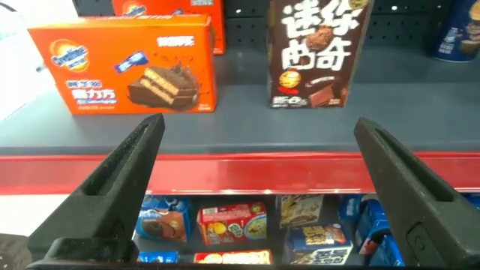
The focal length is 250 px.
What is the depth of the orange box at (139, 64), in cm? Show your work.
Actual span ~ 17.7 cm
Edge pixels: (47, 67), (212, 62)
Span in pixels = sqrt((212 - 47)**2 + (67 - 62)**2) = 165 px
Depth = focal length * actual span / span in pixels = 250 * 17.7 / 165 = 26.8 cm
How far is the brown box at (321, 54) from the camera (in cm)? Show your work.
Actual span ~ 9.4 cm
Edge pixels: (268, 54), (358, 54)
Span in pixels = 358 - 268 = 90 px
Depth = focal length * actual span / span in pixels = 250 * 9.4 / 90 = 26.1 cm
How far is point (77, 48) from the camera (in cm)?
24.5
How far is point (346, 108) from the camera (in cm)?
29.6
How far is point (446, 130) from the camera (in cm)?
25.9
